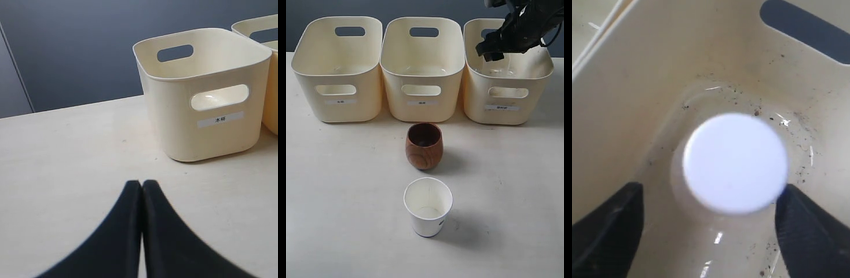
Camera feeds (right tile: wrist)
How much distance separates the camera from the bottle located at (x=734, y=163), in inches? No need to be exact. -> About 4 in from the camera.
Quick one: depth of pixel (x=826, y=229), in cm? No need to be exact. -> It's 8 cm away.
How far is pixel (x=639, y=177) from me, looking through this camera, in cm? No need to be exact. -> The camera is 25 cm from pixel (x=639, y=177).
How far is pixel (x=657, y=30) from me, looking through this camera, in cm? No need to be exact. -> Estimated at 16 cm.
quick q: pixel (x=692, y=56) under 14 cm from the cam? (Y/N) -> N.
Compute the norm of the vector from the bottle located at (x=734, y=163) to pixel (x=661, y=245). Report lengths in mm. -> ~161 mm
